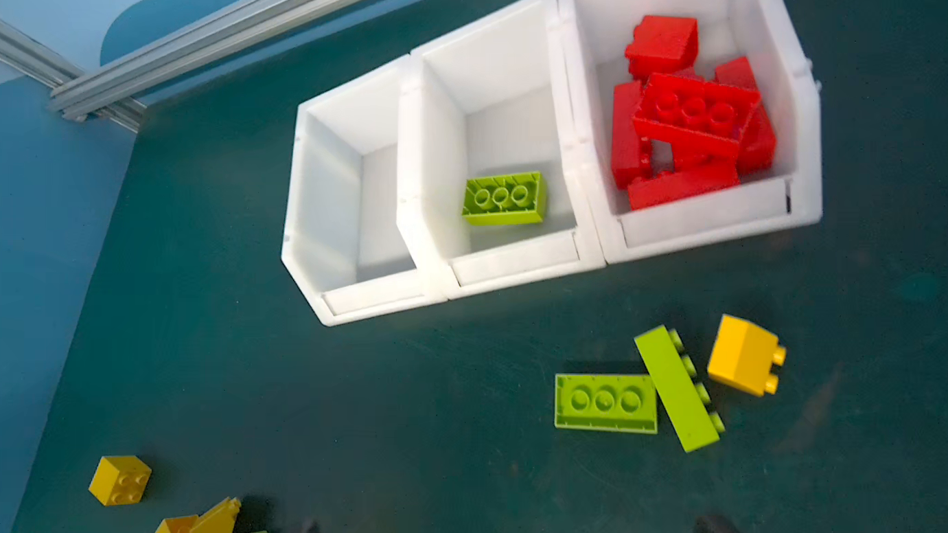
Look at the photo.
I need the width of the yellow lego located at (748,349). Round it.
I'd say 4 centimetres.
